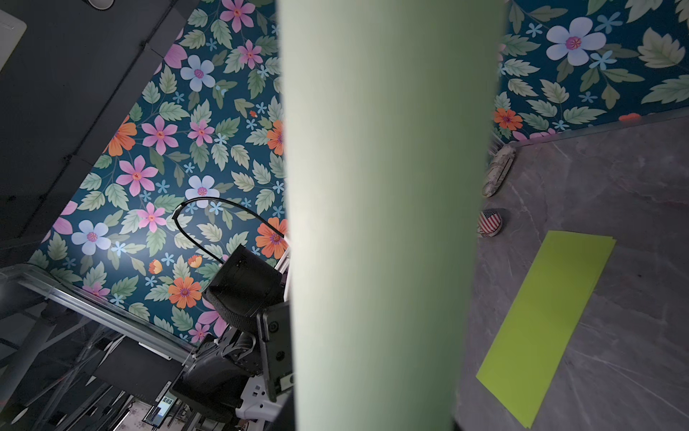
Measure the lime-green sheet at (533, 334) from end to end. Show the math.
Actual size ~ 30.1 cm
Edges: (502, 403), (580, 233)
Size in pixels = sqrt((580 - 502)**2 + (403 - 233)**2) = 187 px
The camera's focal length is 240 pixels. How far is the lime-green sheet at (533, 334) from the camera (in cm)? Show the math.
Distance = focal length * actual size / size in pixels = 240 * 30.1 / 187 = 38.6 cm
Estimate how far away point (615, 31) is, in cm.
38.9
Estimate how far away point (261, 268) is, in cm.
25.5
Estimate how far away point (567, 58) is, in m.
0.47
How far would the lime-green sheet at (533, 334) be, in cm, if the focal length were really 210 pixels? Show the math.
Distance = focal length * actual size / size in pixels = 210 * 30.1 / 187 = 33.8 cm
